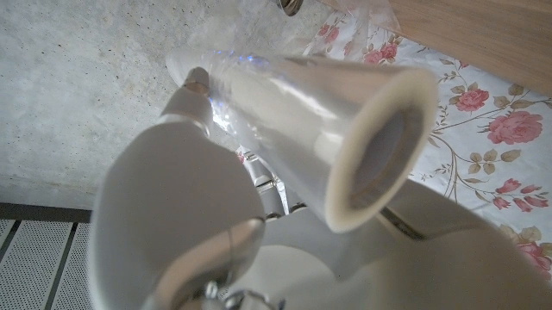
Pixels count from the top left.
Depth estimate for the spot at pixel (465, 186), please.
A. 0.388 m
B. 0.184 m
A.
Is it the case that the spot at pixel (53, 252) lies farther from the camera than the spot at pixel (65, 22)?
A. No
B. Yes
B.
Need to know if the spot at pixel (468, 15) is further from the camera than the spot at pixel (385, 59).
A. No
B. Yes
A.
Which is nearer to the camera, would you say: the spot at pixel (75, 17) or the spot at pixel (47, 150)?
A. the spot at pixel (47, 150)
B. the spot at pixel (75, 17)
B.
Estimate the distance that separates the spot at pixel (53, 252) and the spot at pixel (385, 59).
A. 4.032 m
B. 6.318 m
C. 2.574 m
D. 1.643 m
D.
